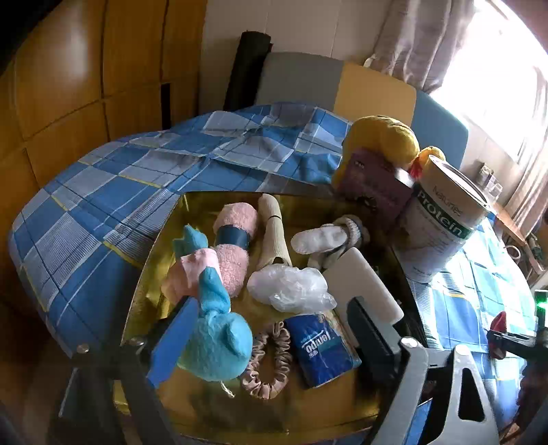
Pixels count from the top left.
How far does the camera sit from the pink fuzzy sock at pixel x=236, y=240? 0.233 meters
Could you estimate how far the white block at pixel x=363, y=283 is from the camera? 0.192 meters
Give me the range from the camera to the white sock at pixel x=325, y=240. 0.241 meters
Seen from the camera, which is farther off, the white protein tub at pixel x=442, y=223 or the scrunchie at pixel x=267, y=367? the white protein tub
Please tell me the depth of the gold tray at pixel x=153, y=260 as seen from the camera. 0.195 meters
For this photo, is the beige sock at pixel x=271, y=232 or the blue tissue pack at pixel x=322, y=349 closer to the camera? the blue tissue pack
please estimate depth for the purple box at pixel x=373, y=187 0.268 meters
